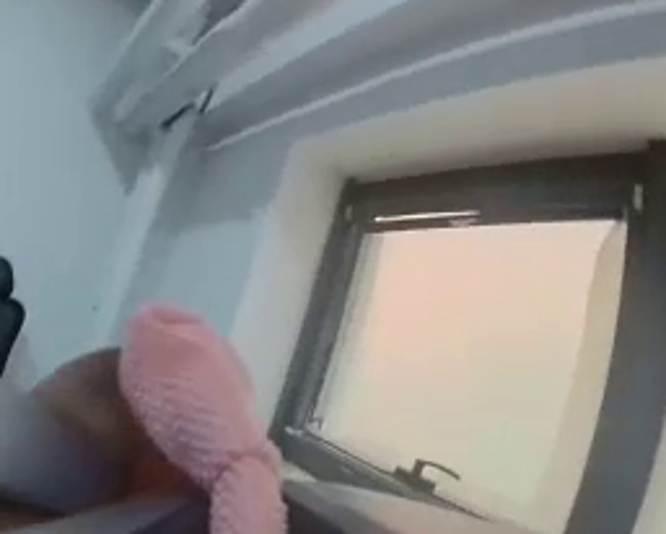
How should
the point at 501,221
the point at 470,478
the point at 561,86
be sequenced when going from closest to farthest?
the point at 561,86 < the point at 470,478 < the point at 501,221

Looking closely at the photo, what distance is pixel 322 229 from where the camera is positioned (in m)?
1.269

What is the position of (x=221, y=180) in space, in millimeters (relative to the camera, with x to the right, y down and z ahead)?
(-420, -339, 1444)

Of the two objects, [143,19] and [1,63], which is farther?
[1,63]

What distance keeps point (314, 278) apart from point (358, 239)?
188mm

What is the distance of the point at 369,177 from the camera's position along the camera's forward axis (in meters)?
1.297

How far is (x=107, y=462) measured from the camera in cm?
10.4

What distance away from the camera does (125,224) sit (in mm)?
1480

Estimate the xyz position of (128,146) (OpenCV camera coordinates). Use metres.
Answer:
(-1.003, -0.621, 1.747)

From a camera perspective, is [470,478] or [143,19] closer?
[470,478]

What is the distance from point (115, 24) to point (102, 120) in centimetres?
53.6

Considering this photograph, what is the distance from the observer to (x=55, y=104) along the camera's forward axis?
1470 millimetres

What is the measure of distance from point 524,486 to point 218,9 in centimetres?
222.7

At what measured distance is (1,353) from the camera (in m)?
1.157

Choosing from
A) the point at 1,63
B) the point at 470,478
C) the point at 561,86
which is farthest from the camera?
the point at 1,63

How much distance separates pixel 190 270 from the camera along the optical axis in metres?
1.352

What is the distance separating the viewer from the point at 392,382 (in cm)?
106.4

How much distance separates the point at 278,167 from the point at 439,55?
0.555m

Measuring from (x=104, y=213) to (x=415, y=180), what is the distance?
4.676ft

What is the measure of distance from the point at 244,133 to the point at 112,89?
0.631 meters

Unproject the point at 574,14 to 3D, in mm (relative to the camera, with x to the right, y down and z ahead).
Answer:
(496, -500, 674)

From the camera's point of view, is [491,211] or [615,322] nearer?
[615,322]

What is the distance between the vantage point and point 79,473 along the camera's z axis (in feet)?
0.305
